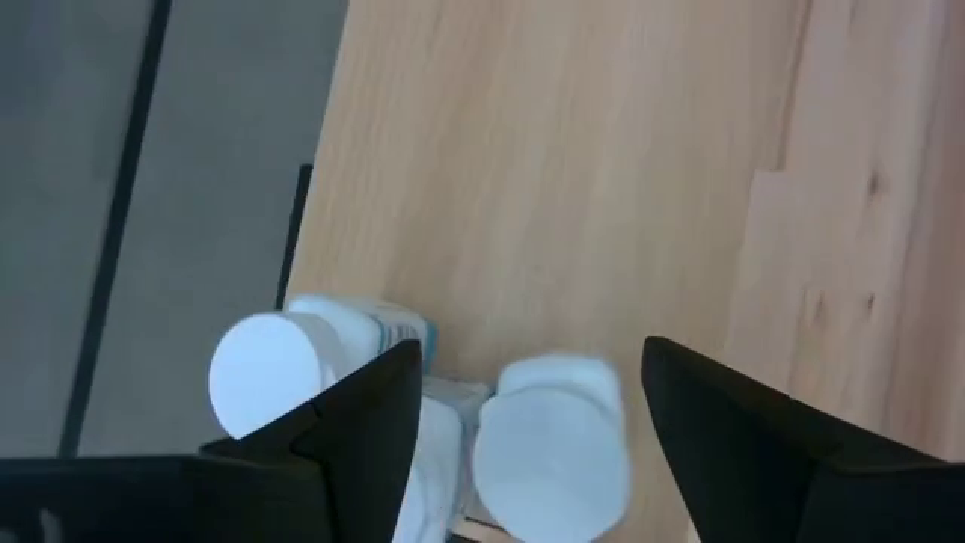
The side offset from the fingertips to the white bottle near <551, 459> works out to 0.006 m right.
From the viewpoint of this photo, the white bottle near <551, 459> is 0.121 m away.
